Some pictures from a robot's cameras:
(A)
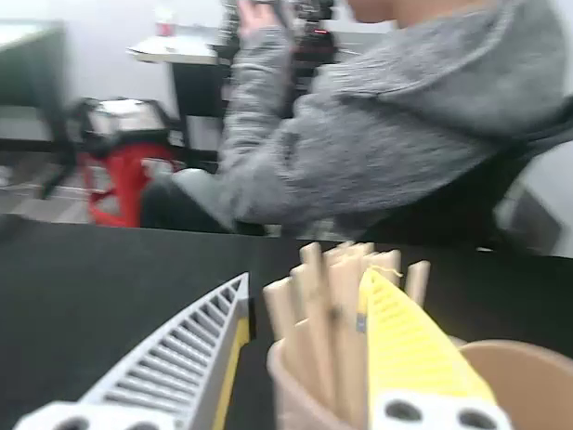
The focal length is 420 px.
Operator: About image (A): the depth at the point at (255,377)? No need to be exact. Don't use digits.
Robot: thirty-eight centimetres
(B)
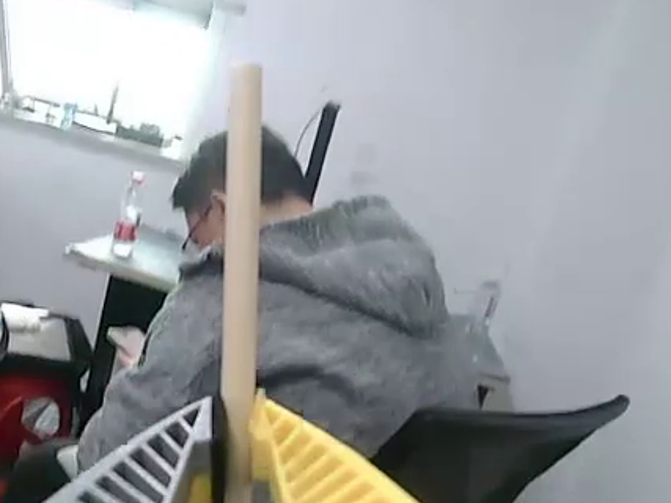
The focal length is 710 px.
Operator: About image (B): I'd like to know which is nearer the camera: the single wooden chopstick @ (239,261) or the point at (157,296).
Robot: the single wooden chopstick @ (239,261)
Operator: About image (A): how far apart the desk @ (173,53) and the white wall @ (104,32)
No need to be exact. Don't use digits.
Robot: seventy-six centimetres
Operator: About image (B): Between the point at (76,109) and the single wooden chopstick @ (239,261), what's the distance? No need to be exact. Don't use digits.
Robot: two hundred twenty-one centimetres
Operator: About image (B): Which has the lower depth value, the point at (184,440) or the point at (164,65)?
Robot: the point at (184,440)
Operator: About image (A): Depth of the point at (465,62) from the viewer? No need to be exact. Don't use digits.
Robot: forty-six centimetres
